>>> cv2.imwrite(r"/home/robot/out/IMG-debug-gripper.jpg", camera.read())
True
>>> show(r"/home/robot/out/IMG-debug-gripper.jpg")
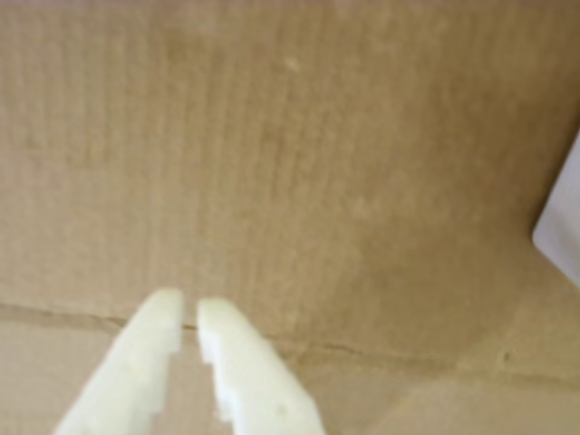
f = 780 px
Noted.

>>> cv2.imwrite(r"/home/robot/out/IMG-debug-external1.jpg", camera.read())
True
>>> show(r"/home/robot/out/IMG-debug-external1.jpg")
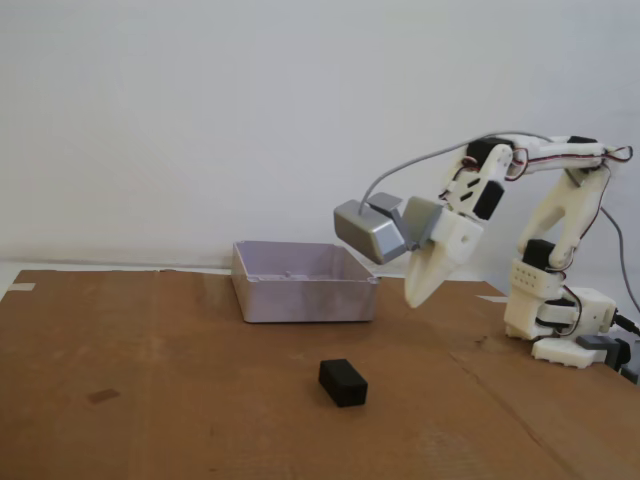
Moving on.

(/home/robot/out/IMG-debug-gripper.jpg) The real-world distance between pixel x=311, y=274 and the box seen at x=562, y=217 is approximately 5 cm.
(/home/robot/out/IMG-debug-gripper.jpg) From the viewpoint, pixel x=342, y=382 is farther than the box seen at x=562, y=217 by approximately 3 cm.
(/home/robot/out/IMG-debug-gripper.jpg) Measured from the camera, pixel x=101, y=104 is 15 cm away.
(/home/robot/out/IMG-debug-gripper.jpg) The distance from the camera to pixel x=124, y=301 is 17 cm.
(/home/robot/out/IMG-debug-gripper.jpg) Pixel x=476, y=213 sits 16 cm from the camera.
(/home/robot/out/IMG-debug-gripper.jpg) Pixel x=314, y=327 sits 18 cm from the camera.
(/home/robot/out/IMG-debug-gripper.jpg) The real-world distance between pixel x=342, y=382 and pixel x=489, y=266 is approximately 5 cm.
